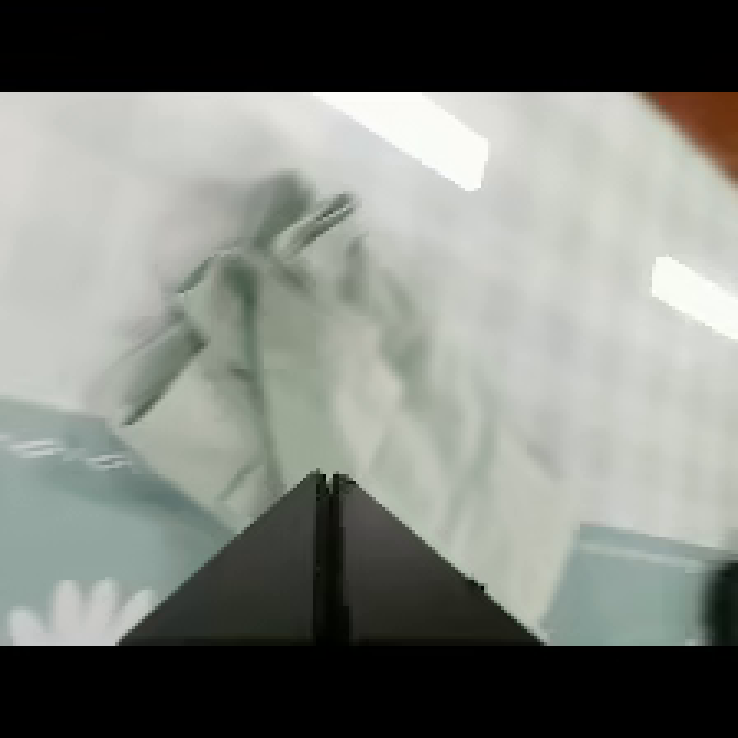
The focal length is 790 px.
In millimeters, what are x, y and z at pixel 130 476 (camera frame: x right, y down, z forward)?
(-102, 45, 378)

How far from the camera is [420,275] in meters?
0.515

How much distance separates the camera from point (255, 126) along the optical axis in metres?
0.432

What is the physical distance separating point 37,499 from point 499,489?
32.1 centimetres

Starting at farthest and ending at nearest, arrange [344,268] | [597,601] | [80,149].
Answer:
[597,601]
[344,268]
[80,149]

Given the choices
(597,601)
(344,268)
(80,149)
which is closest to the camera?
(80,149)

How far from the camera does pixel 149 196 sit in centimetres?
39.2

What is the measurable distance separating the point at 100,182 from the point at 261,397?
136 millimetres

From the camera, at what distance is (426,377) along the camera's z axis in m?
0.515

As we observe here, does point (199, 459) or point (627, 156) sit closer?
point (199, 459)

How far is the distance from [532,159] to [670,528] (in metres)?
0.355

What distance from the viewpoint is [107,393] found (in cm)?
37.3

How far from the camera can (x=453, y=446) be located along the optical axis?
52.7cm

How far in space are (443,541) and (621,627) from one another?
234 mm

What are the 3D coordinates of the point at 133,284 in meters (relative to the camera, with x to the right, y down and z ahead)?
(-0.102, -0.047, 0.384)

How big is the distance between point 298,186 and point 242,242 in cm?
5.3

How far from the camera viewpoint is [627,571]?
2.169 feet

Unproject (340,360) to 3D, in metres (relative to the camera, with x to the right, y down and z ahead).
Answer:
(-0.002, -0.012, 0.468)

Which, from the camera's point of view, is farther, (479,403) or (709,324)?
(709,324)

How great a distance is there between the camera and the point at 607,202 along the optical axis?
2.181ft

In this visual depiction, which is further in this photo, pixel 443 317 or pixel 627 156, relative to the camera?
pixel 627 156

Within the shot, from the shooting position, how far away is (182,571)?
394 mm

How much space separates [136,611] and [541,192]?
0.422 meters
